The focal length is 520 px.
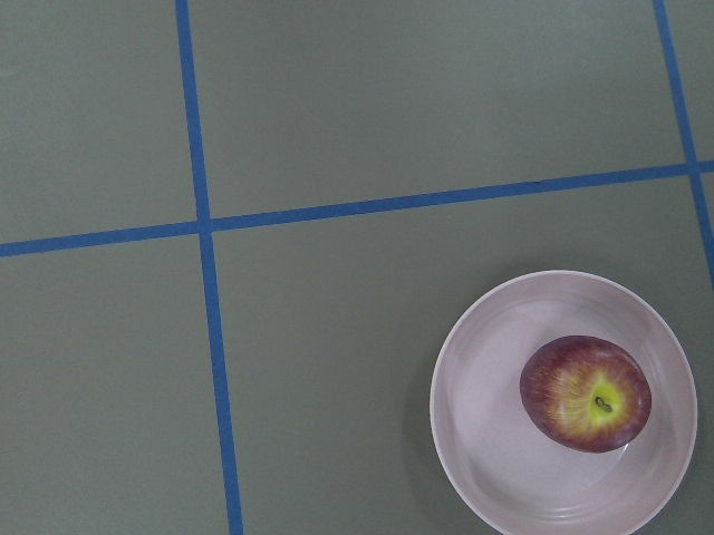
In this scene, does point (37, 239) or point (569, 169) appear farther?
point (569, 169)

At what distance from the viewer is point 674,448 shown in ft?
1.265

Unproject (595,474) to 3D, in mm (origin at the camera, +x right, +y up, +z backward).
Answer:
(181, -155, -392)

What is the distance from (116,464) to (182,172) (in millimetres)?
223

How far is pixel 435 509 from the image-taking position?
387 mm

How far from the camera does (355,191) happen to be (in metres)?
0.409

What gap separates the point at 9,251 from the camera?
390mm

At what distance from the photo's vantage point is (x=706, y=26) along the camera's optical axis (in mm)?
441

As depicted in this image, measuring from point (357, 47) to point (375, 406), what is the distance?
0.941 feet

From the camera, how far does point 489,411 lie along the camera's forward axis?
1.285ft

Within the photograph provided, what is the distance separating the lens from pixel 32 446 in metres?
0.376

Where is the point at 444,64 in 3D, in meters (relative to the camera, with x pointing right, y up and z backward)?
(0.072, 0.169, -0.425)

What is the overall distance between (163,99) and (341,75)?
0.143 meters

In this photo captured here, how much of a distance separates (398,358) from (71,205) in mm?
276

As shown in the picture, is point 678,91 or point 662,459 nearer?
point 662,459

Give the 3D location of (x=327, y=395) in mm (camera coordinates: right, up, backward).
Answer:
(-22, -95, -391)

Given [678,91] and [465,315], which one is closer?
[465,315]

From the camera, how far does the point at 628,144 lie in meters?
0.426

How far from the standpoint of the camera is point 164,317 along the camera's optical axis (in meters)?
0.391

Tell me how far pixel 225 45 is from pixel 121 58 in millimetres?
83

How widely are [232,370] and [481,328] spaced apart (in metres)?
0.191
